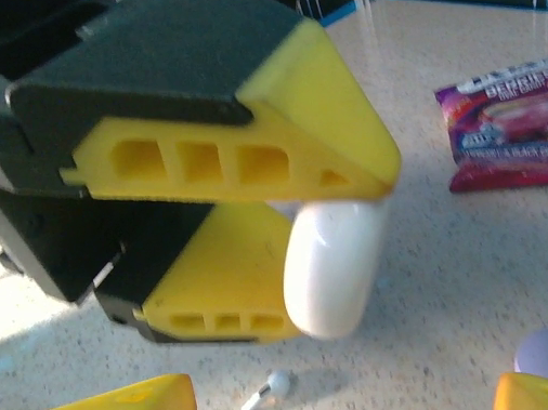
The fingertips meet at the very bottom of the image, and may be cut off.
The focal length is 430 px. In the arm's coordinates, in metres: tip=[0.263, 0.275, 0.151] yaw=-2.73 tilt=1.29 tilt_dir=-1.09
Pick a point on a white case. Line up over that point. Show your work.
White case: at (329, 263)
Spot straight below the gripper: below the image
Offset right in the image ≈ 0.003 m
Offset up in the image ≈ 0.018 m
Image right, in the arm's axes = (cos(yaw), sin(yaw)) = (cos(-2.73), sin(-2.73)) = (-0.916, -0.400)
Image up, in the arm's axes = (-sin(yaw), cos(yaw)) = (0.400, -0.916)
Move = offset right × image right + offset up × image up = 0.003 × (-0.916, -0.400) + 0.018 × (0.400, -0.916) = (0.004, -0.018) m
New position = tip + move = (0.263, 0.275) + (0.004, -0.018) = (0.267, 0.257) m
Length of the move = √(0.004² + (-0.018)²) = 0.018 m
Already lined up (within 0.02 m)? 0.018 < 0.02, so yes
